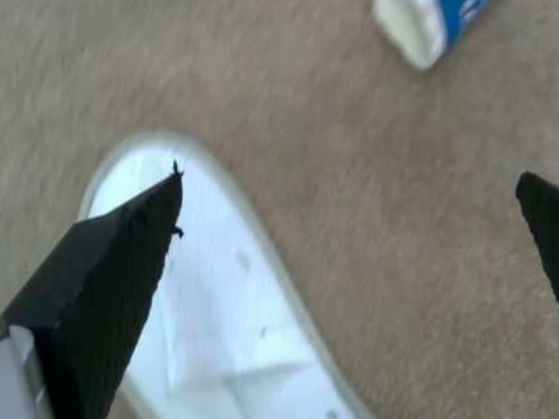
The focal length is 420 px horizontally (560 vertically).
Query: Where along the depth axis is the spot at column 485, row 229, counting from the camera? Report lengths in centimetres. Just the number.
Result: 24.4
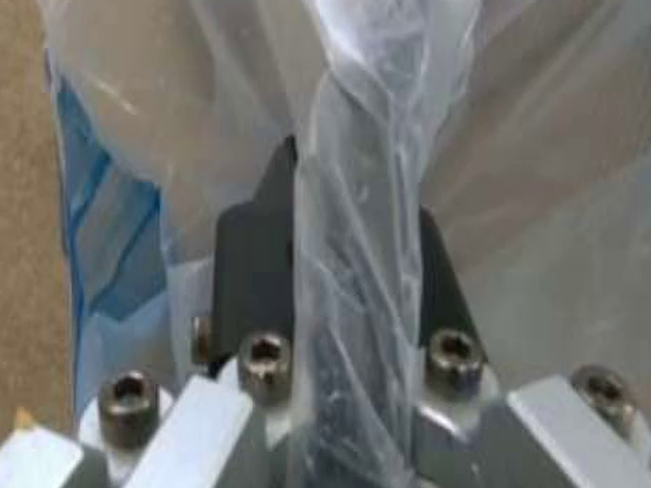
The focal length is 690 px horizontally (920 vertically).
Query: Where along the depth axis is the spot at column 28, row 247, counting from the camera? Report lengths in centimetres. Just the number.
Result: 41.4
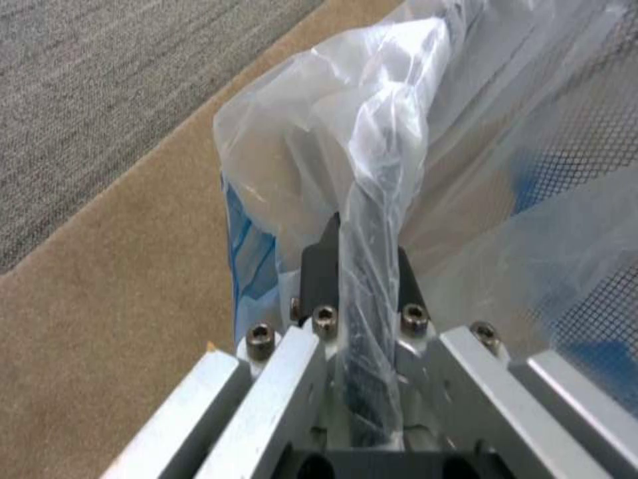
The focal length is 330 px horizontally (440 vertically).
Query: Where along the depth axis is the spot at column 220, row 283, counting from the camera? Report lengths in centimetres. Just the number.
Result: 42.8
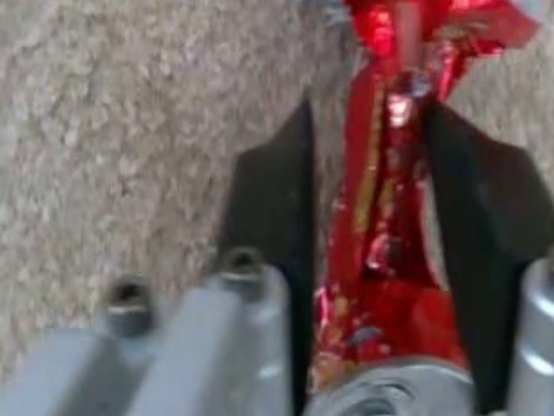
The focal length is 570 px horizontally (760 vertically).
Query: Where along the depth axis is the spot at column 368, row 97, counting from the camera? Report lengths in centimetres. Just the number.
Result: 12.3
